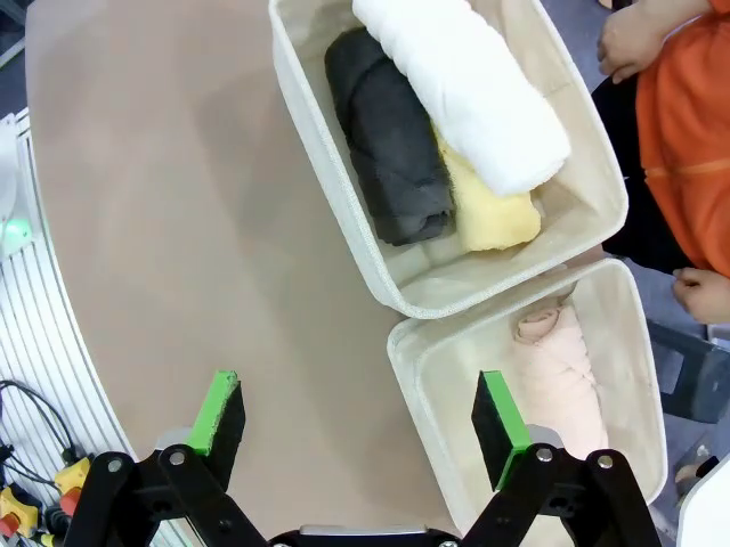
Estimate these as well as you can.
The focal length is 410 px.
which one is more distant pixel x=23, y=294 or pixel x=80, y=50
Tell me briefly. I'd go with pixel x=23, y=294.
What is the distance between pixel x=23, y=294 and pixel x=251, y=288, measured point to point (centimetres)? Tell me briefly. 39.4 cm
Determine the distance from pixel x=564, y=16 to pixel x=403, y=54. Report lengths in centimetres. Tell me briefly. My estimate is 151.7 cm.
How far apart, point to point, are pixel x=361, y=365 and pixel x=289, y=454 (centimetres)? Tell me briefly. 12.6 cm or so.
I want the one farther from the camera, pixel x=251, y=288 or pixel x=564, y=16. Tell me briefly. Pixel x=564, y=16 is more distant.
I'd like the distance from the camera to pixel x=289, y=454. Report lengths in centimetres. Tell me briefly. About 41.5 cm.
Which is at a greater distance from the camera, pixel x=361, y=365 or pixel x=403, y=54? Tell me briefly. Pixel x=361, y=365, by depth.
